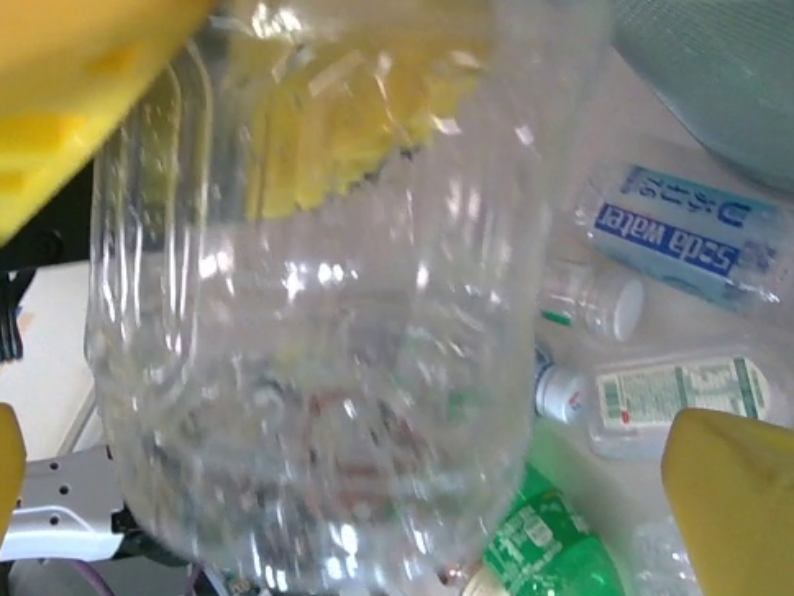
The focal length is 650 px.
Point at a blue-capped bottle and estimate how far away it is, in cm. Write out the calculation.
Position in the image: (755, 256)
Opposite edges: (709, 300), (740, 195)
Size in pixels = √((740 - 709)² + (300 - 195)²) = 109 px
Real size ≈ 5.8 cm
Distance = focal length · real size / size in pixels = 650 · 5.8 / 109 = 34.6 cm
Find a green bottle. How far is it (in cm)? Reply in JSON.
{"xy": [543, 555], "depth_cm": 33.2}
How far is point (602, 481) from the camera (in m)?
0.379
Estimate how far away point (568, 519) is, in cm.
34.5
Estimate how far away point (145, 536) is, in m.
0.422
